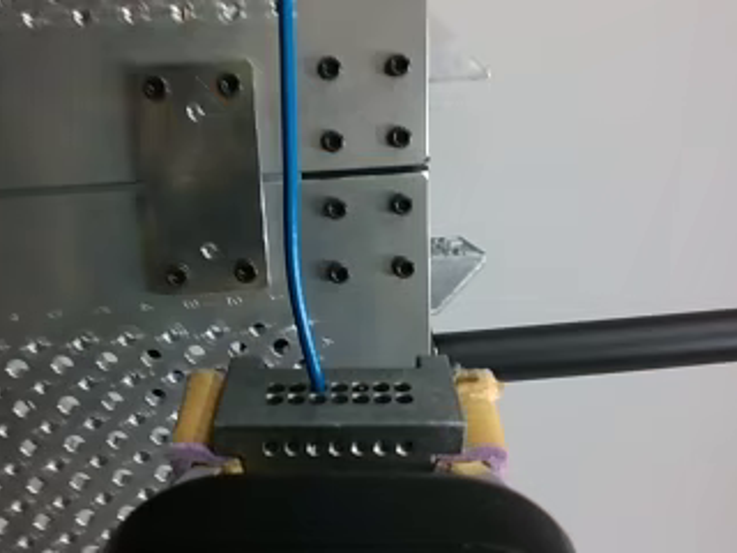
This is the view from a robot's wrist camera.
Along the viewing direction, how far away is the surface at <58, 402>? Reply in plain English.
The estimated depth of the surface at <58, 402> from the camera is 31.7 centimetres.
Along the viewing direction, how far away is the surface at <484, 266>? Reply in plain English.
The estimated depth of the surface at <484, 266> from the camera is 37.9 centimetres.
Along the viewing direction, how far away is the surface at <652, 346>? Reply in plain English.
The estimated depth of the surface at <652, 346> from the camera is 38.9 centimetres.
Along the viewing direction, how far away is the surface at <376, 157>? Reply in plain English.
The estimated depth of the surface at <376, 157> from the camera is 31.3 centimetres.
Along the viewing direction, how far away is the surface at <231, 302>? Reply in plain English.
The estimated depth of the surface at <231, 302> from the camera is 31.7 centimetres.
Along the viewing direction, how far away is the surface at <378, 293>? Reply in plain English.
The estimated depth of the surface at <378, 293> from the camera is 32.6 centimetres.
